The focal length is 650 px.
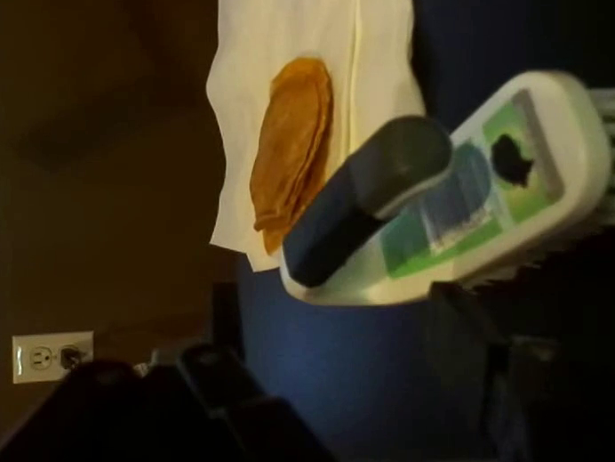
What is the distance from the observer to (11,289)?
88.7 centimetres

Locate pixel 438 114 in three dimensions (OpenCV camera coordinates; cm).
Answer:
(4.5, -4.1, 24.0)

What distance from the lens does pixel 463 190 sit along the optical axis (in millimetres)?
181

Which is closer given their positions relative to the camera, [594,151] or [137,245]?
[594,151]

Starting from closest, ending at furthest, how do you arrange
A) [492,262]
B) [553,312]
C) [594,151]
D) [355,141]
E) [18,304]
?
1. [594,151]
2. [492,262]
3. [553,312]
4. [355,141]
5. [18,304]

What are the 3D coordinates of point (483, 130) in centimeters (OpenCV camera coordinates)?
(4.5, -2.6, 17.7)

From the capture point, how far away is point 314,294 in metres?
0.212

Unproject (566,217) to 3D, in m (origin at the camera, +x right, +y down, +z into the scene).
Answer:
(0.057, -0.003, 0.155)

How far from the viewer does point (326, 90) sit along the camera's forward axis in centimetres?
29.4

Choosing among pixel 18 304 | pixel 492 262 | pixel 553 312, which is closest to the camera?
pixel 492 262

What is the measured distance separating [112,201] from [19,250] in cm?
15.1

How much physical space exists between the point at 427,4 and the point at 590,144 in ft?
0.372

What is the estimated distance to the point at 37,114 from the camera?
0.885 meters

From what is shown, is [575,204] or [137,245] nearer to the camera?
[575,204]

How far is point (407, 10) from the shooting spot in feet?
0.829

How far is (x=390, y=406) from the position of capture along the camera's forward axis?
10.53 inches

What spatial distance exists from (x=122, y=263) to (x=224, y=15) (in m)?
0.622

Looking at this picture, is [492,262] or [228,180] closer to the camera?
[492,262]

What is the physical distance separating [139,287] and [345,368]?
28.44 inches

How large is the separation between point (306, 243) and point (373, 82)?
10.3cm

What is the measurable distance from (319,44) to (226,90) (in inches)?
4.34

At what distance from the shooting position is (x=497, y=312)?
0.701 ft

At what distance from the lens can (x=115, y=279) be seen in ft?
3.121
